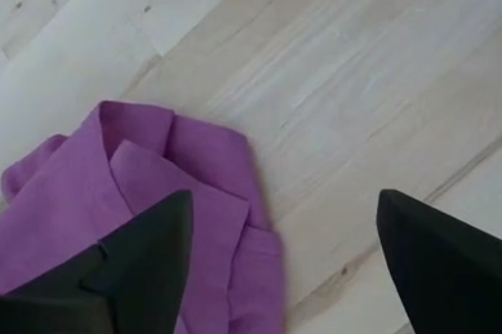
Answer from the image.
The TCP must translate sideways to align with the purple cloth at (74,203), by 10.7 cm to the left.
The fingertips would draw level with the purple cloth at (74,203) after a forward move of 10.5 cm.
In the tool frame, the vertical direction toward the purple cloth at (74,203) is down.
